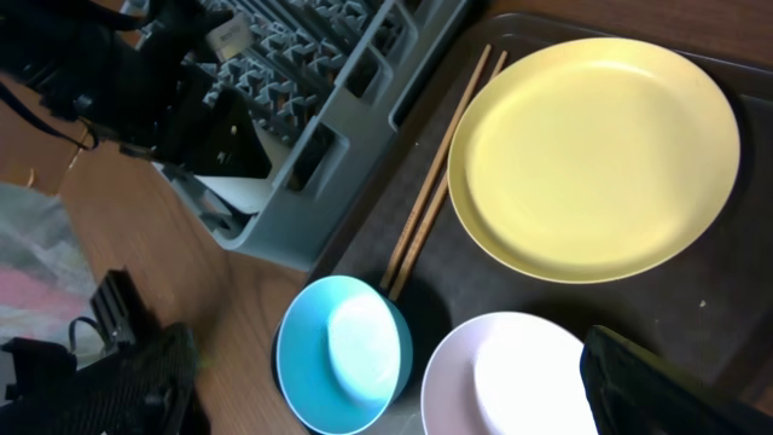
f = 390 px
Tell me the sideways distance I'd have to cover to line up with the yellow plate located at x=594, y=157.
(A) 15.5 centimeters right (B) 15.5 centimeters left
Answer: A
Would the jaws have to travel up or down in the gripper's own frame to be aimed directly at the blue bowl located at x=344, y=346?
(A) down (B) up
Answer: A
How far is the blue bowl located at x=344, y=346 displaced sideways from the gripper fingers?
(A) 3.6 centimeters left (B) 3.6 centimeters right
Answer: A
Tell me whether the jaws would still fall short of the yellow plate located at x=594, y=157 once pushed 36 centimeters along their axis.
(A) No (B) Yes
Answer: A
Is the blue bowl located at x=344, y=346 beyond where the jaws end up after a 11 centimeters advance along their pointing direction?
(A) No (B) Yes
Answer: B
